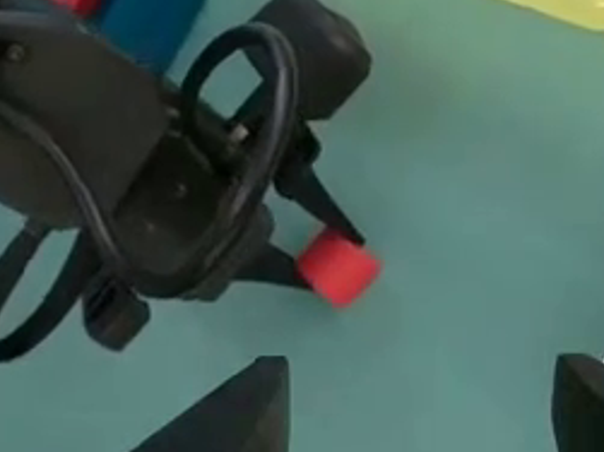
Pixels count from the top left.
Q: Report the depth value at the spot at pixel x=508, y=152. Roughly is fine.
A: 39 centimetres
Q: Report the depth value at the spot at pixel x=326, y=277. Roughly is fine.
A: 40 centimetres
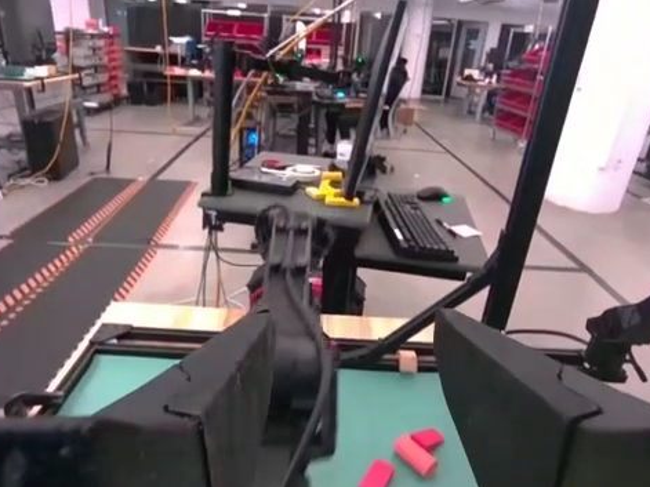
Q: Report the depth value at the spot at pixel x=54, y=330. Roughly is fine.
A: 211 centimetres
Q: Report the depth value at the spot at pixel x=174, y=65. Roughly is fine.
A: 577 centimetres
